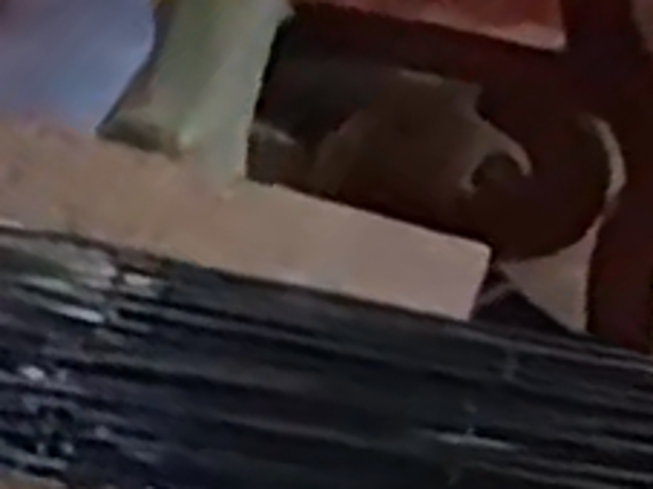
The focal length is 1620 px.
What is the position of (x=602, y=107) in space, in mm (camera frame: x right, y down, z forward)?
(258, -128, 1623)

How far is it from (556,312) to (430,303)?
1.155 metres

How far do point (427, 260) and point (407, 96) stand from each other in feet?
2.855

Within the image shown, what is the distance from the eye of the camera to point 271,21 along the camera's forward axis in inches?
45.74

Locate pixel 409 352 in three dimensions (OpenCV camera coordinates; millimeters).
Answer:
(31, 41, 628)

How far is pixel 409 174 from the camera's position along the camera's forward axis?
5.478 feet

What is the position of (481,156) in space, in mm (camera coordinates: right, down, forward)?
(149, -85, 1650)

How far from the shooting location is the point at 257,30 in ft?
3.776

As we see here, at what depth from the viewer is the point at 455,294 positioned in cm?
69.4

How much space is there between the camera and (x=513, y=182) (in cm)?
169.2

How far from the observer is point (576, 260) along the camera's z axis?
5.953 feet

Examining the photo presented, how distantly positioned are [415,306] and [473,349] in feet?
0.221

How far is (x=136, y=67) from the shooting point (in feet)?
3.011

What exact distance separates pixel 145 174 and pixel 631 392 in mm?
236

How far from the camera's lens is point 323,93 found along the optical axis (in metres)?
1.574

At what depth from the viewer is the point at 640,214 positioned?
5.945ft

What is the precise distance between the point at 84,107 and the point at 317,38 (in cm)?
66.4
